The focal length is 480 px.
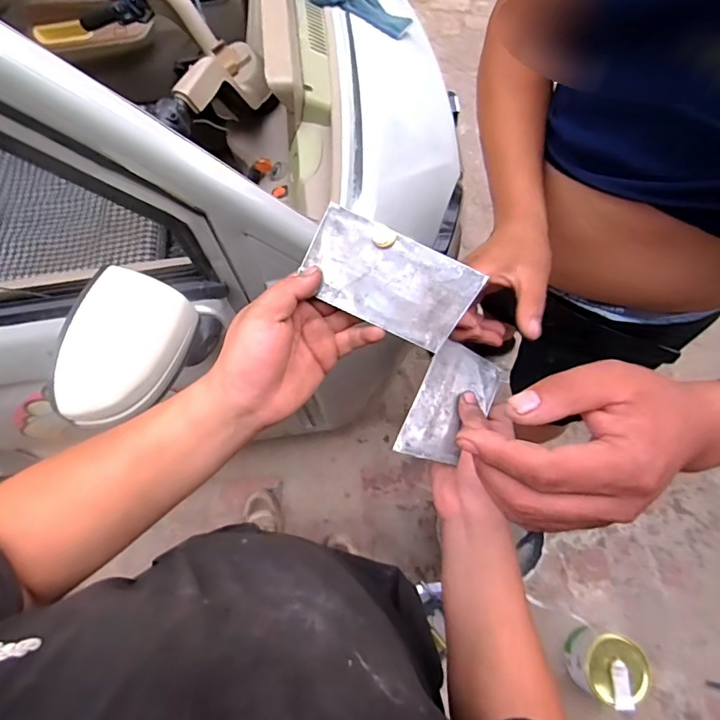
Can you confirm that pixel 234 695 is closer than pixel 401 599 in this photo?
Yes

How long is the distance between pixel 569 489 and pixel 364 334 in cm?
20.5

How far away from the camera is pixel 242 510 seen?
57.89 inches

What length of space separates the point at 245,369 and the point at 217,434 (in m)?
0.058

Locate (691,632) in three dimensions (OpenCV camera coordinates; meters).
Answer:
(0.868, 0.713, 1.246)

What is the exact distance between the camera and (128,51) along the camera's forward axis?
4.018 feet

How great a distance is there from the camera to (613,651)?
113.6 centimetres

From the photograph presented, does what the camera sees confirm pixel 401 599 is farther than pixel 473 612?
Yes

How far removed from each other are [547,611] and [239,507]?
93.7 centimetres

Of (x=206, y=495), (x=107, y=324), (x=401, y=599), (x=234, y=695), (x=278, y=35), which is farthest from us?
(x=206, y=495)

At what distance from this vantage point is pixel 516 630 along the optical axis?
40.4 centimetres

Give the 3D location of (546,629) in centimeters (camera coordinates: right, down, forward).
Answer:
(51.3, 74.1, 131.0)

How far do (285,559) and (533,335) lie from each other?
0.303 metres

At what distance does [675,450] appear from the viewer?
249 millimetres

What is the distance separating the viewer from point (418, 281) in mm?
382

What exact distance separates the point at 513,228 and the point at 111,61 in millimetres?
1274

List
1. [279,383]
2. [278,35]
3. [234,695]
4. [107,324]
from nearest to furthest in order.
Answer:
[234,695], [279,383], [107,324], [278,35]

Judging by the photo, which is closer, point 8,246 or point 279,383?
point 279,383

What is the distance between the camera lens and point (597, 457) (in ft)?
0.777

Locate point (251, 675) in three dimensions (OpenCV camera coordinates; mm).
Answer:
(-60, 173, 261)

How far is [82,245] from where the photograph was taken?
115.1 centimetres

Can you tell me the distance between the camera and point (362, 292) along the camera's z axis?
383 millimetres

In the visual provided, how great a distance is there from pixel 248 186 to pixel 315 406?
2.370 ft
